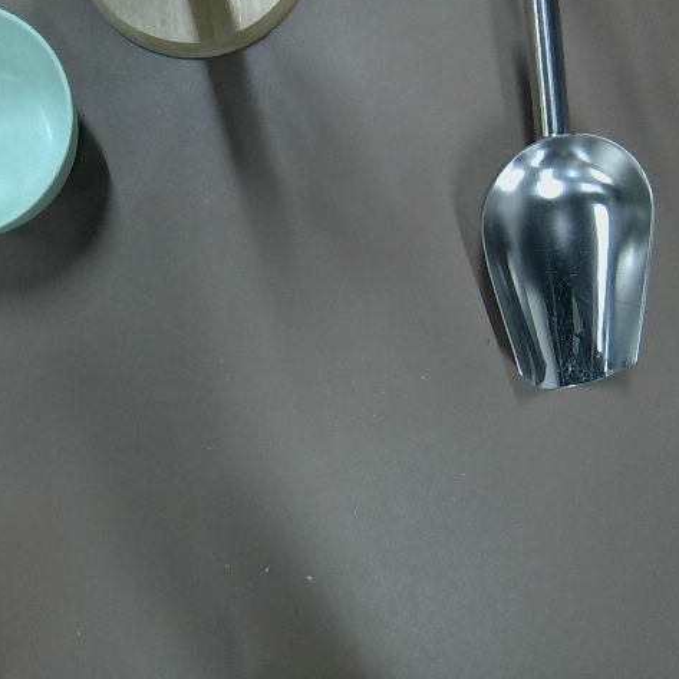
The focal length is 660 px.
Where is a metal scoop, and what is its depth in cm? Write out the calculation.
Position in the image: (569, 208)
Edge pixels: (491, 189), (649, 189)
Size in the image = 649 - 491 = 158 px
True size: about 8.7 cm
Depth = focal length * true size / size in the image = 660 * 8.7 / 158 = 36.3 cm
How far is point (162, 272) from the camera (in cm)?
41.6
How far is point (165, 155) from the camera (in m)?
0.42
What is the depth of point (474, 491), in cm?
40.6
